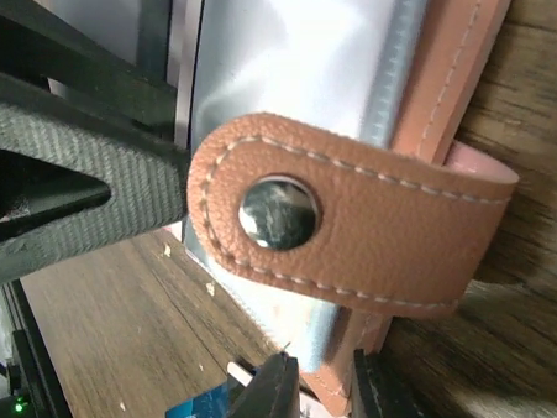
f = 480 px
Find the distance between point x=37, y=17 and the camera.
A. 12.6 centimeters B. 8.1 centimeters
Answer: A.
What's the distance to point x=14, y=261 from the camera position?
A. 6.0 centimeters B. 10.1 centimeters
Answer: B.
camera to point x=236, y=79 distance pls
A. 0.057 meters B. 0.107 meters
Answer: B.
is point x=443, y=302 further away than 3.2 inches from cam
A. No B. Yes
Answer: A.
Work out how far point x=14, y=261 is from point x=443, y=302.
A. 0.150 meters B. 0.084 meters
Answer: B.
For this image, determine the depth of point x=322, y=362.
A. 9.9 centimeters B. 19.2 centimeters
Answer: A.
